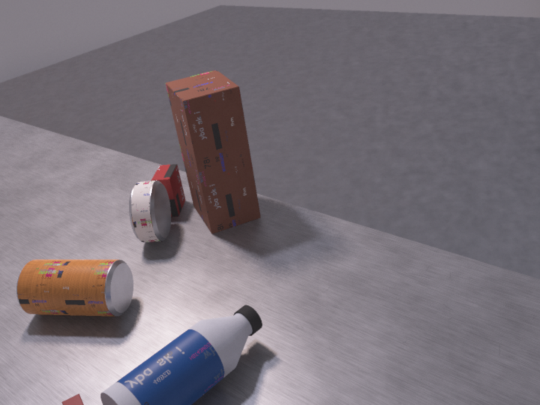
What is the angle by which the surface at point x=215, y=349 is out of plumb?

41°

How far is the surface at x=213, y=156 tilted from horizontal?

90°

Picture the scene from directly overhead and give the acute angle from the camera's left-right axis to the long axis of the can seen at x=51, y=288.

10°

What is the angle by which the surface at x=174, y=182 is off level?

89°

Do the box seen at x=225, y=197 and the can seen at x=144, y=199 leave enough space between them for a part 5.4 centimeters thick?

no

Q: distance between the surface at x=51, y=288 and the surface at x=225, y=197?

25.7 centimeters

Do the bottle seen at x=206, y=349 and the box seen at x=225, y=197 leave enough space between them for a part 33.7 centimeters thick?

no

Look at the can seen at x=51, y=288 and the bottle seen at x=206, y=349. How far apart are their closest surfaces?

11.6 centimeters

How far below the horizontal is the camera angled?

30°

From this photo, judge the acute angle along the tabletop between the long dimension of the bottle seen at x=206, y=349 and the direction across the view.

46°

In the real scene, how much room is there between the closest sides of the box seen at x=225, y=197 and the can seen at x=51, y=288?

14.3 centimeters

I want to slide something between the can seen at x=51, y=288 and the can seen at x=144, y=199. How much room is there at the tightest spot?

8.0 centimeters

